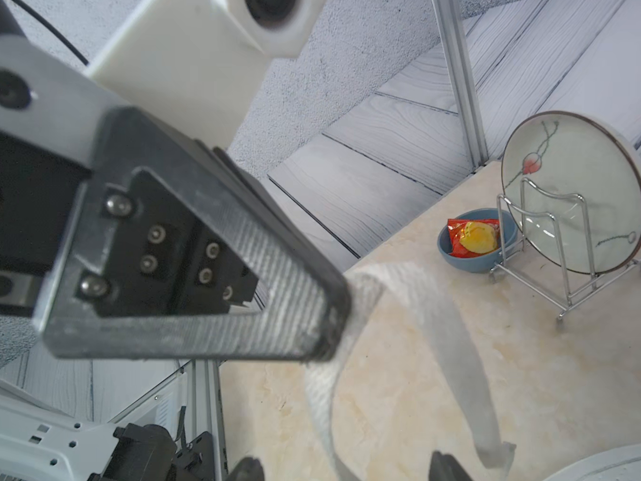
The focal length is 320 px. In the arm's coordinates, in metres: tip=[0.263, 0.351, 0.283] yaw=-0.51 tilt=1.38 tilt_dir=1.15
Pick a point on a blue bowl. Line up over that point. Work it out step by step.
Blue bowl: pixel (466, 264)
Where the gripper would land: (349, 462)
Error right in the image ≈ 0.080 m
Error up in the image ≈ 0.341 m
Image right, in the arm's axes = (cos(yaw), sin(yaw)) = (cos(-0.51), sin(-0.51)) = (0.873, -0.488)
Image up, in the arm's axes = (-sin(yaw), cos(yaw)) = (0.488, 0.873)
Move = error right · image right + error up · image up = 0.080 · (0.873, -0.488) + 0.341 · (0.488, 0.873) = (0.236, 0.259) m
Goal = tip + move = (0.263, 0.351) + (0.236, 0.259) = (0.499, 0.610) m
Distance to move = √(0.236² + 0.259²) = 0.350 m
Lined up before the move (within 0.02 m)? 0.350 ≥ 0.02, so no
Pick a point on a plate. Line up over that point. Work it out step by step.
Plate: pixel (574, 185)
Where the gripper would land: (349, 462)
Error right in the image ≈ 0.198 m
Error up in the image ≈ 0.281 m
Image right, in the arm's axes = (cos(yaw), sin(yaw)) = (cos(-0.51), sin(-0.51)) = (0.873, -0.488)
Image up, in the arm's axes = (-sin(yaw), cos(yaw)) = (0.488, 0.873)
Move = error right · image right + error up · image up = 0.198 · (0.873, -0.488) + 0.281 · (0.488, 0.873) = (0.310, 0.149) m
Goal = tip + move = (0.263, 0.351) + (0.310, 0.149) = (0.573, 0.500) m
Distance to move = √(0.310² + 0.149²) = 0.344 m
Lined up before the move (within 0.02 m)? 0.344 ≥ 0.02, so no
